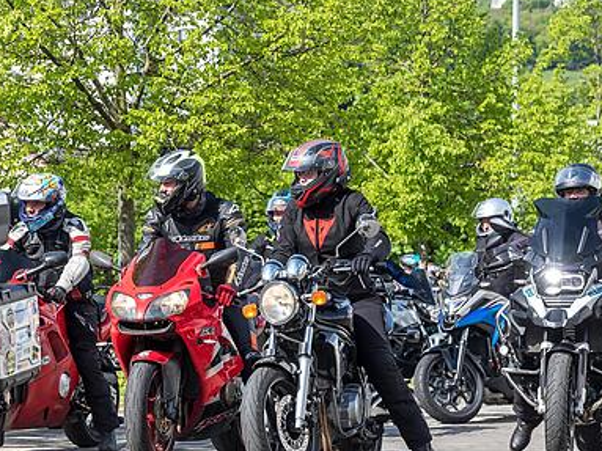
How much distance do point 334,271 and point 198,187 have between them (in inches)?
70.5

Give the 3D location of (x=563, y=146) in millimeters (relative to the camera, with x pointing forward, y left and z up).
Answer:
(45163, -6330, 1894)

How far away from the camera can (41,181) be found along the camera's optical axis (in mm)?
13479

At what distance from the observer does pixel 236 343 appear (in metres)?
12.3

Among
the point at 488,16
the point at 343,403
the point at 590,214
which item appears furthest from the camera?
the point at 488,16

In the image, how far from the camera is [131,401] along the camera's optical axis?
1143 centimetres

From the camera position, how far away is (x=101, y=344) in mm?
14700

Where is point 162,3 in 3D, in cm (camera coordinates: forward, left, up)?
(2822, 210, 336)

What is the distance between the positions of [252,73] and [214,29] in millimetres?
900

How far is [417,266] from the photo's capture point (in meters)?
20.7

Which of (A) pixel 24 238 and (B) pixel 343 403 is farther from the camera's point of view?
(A) pixel 24 238

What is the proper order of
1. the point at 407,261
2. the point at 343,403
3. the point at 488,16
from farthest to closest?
the point at 488,16 → the point at 407,261 → the point at 343,403

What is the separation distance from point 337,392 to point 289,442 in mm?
467

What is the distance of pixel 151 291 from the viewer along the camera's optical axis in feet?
38.4

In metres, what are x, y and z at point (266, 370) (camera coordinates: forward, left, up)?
(10.52, 0.20, -0.82)

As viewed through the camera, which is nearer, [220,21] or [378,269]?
[378,269]

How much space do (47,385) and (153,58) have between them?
649 inches

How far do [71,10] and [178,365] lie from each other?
17069mm

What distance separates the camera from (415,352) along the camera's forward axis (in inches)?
724

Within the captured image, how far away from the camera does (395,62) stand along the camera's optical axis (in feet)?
170

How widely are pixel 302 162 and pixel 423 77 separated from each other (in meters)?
39.5

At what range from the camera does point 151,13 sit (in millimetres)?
28101

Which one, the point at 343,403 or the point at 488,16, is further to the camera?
the point at 488,16
